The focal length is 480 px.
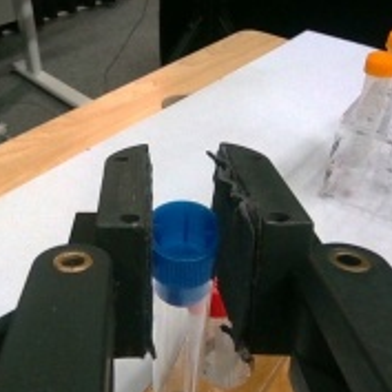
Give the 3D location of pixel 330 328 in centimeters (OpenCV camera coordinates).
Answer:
(1.7, 1.7, 6.4)

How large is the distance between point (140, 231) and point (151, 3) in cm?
271.6

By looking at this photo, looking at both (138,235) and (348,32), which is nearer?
(138,235)

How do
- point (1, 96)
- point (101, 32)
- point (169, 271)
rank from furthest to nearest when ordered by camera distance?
1. point (101, 32)
2. point (1, 96)
3. point (169, 271)

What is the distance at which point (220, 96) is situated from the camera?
1.738 ft

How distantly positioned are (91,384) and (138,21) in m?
2.51

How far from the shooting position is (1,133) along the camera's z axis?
61.11 inches

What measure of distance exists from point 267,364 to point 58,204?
0.791ft

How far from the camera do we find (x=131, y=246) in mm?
74

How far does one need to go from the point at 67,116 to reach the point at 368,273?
49.4 centimetres

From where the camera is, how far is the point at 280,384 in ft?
0.86

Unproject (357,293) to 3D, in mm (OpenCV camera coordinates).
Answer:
(20, 12, 65)

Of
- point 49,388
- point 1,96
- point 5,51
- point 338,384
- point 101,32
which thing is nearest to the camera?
point 49,388

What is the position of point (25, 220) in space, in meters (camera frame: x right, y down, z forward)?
(-0.134, 0.019, 0.365)

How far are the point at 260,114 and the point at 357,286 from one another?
17.67 inches

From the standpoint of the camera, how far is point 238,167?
9.1cm

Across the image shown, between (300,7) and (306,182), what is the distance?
37.91 inches

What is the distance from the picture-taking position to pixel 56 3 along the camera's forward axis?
2277mm

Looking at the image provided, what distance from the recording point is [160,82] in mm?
593

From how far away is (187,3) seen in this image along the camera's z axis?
1509mm

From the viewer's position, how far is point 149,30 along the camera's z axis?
2272mm

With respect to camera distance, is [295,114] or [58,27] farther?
[58,27]

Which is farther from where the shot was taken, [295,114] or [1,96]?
[1,96]
